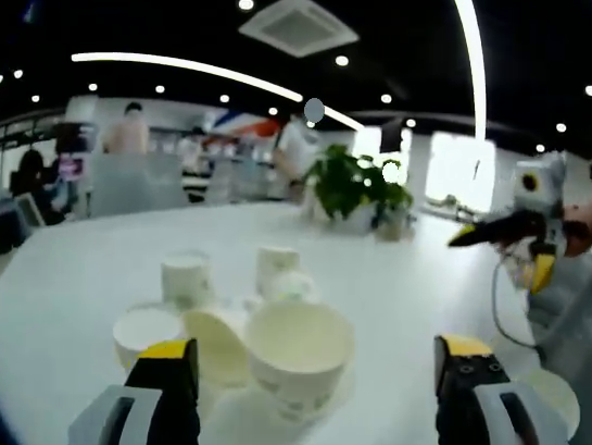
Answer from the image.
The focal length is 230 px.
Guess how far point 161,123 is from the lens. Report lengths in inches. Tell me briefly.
The camera is separated from point 161,123 by 156 inches.
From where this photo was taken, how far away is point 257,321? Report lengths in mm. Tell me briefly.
The estimated depth of point 257,321 from the camera is 141 millimetres.
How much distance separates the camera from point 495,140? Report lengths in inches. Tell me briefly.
The distance between the lens and point 495,140 is 137 inches.
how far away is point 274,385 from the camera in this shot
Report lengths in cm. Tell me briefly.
The camera sees point 274,385 at a depth of 11 centimetres.
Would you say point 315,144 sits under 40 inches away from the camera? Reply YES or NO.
NO
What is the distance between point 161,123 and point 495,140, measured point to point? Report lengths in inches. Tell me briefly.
The distance separating point 161,123 and point 495,140 is roughly 284 inches.
